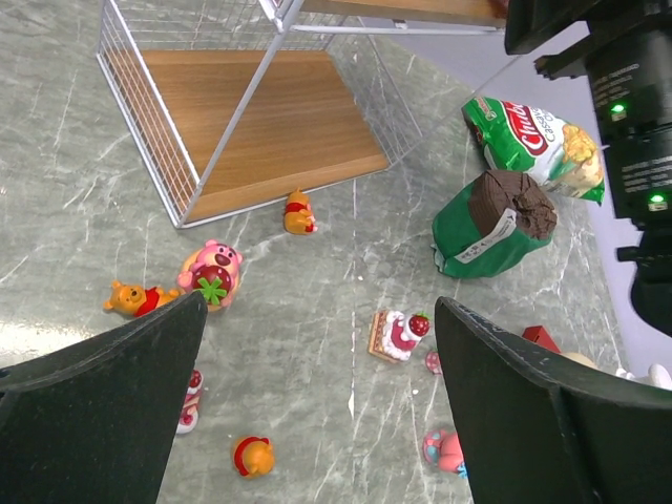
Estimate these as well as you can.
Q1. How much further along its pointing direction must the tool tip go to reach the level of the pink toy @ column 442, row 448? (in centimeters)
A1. About 3.7 centimeters along the axis.

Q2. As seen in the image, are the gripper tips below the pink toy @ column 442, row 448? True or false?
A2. False.

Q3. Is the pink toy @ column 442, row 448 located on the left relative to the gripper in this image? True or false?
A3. False.

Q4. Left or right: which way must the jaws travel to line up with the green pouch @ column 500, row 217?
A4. Looks like right.

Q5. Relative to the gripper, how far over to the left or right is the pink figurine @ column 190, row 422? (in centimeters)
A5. Something like 10.5 centimeters to the left.

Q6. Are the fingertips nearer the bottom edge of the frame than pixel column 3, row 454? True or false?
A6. False.

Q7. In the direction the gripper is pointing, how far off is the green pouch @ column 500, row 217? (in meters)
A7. 0.261 meters from the fingertips.

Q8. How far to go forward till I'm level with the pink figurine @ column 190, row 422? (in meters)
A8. Approx. 0.018 meters.

